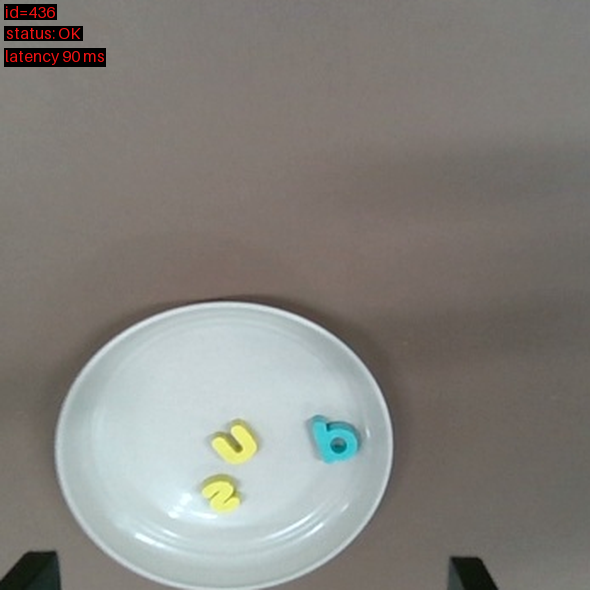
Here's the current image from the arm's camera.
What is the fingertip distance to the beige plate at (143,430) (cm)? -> 25.3 centimetres in a straight line.
